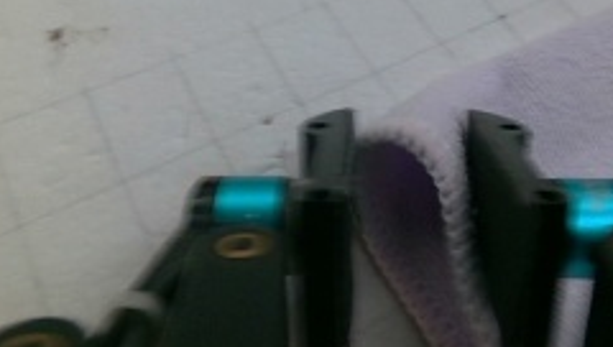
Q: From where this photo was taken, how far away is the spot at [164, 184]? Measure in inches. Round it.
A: Roughly 4 in from the viewpoint.
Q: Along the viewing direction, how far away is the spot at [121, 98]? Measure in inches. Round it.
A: It's about 5 in away.
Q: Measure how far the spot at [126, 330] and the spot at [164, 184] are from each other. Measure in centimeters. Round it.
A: My estimate is 5 cm.
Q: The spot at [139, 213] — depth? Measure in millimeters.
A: The depth is 110 mm.
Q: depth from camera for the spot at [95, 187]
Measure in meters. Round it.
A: 0.11 m.
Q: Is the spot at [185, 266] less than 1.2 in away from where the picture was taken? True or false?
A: false
